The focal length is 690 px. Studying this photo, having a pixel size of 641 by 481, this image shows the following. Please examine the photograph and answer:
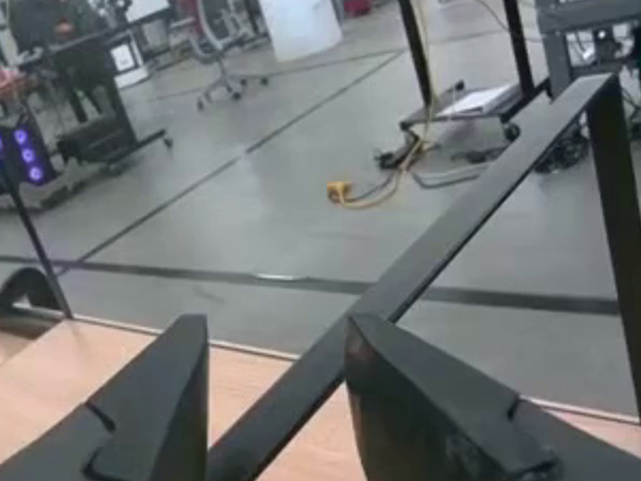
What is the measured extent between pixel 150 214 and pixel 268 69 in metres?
1.983

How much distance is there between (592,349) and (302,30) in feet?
11.774

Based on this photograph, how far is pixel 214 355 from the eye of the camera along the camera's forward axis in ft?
1.436

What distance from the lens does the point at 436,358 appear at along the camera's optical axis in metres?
0.089

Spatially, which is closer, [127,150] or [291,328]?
[291,328]

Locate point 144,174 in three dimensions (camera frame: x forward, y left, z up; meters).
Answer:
(4.253, 1.114, 0.417)

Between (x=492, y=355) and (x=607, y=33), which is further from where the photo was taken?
(x=607, y=33)

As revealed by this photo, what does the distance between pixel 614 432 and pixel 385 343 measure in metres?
0.233

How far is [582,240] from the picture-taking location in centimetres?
216.5

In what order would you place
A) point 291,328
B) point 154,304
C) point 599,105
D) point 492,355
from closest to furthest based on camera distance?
point 599,105, point 492,355, point 291,328, point 154,304

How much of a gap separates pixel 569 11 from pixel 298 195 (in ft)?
4.316

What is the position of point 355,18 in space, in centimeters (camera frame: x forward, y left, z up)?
(523.2, -24.5, 165.9)

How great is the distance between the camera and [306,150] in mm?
3757

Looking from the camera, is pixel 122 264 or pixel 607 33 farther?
pixel 122 264

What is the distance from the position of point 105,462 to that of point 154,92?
513.8 centimetres

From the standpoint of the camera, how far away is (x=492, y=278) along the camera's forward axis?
6.952 feet

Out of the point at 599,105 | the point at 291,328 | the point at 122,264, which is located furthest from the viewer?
the point at 122,264

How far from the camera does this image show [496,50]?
12.568 feet

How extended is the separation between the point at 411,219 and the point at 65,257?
171.3cm

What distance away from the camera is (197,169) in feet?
13.073

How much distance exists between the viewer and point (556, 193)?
2499 millimetres

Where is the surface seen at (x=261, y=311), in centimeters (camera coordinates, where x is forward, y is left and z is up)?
(235.0, 20.6, -23.7)

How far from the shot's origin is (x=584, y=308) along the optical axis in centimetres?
185.3
